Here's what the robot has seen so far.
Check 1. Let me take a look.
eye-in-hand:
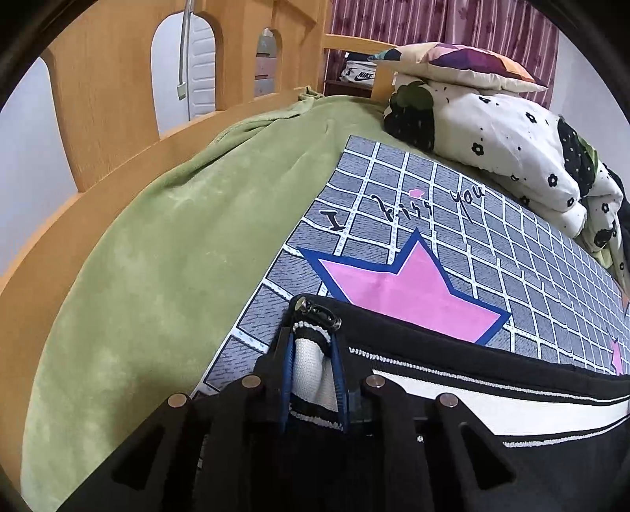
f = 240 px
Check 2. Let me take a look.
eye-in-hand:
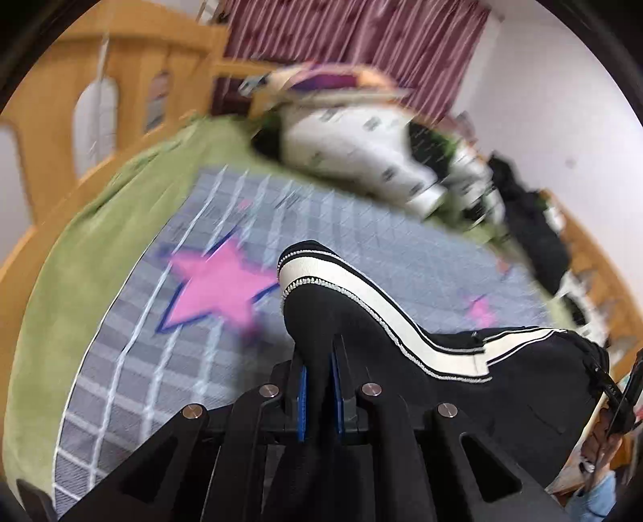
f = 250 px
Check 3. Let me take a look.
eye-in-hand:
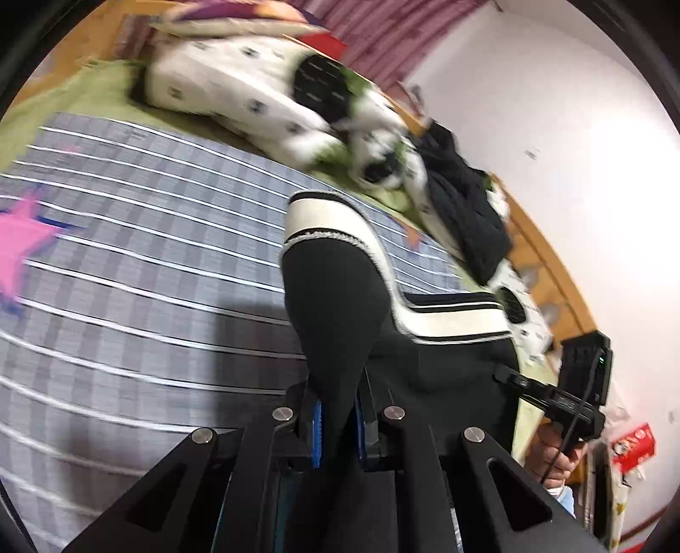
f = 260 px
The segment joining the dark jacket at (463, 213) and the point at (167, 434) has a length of 0.92 metres.
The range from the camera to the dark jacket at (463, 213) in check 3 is 0.78 metres.
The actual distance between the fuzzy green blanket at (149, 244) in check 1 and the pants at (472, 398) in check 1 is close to 0.26 metres.
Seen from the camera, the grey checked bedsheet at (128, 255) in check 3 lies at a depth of 0.20 metres.
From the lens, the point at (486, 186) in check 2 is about 0.68 metres away.
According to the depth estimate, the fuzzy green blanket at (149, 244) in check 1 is 0.17 metres from the camera.
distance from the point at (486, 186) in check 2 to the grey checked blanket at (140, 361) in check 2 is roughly 0.99 metres
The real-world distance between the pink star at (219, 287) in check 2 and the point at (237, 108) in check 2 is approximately 1.46 metres.
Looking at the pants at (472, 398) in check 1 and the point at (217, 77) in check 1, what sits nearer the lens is the pants at (472, 398) in check 1.
